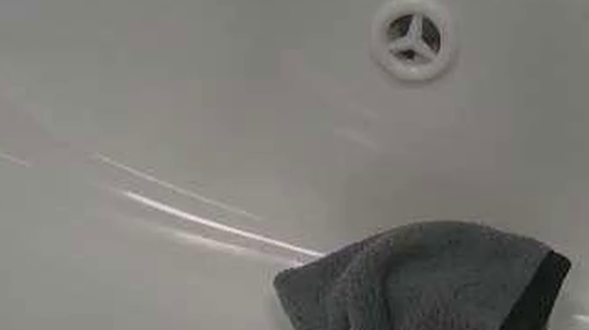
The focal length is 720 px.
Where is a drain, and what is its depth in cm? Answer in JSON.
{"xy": [415, 44], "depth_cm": 23.1}
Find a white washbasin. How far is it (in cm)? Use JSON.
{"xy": [96, 24], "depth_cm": 25.2}
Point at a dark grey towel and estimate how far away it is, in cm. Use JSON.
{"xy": [419, 319], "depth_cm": 18.8}
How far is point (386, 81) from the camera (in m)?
0.241
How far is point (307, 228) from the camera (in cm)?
28.1
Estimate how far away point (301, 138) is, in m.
0.261
